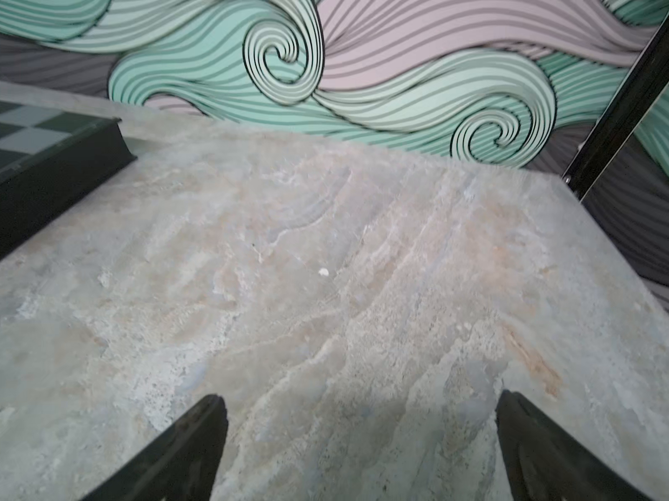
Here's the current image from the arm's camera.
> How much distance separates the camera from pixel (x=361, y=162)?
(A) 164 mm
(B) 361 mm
(B)
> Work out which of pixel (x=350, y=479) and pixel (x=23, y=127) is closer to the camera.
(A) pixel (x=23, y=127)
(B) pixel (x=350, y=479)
(B)
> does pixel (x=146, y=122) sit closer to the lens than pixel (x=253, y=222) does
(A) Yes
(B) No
(B)
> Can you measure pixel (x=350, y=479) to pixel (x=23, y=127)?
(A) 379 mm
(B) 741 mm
(A)
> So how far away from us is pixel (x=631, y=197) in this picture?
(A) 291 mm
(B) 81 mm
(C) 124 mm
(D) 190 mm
(A)
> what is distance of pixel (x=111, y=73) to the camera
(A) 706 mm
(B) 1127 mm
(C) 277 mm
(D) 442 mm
(D)
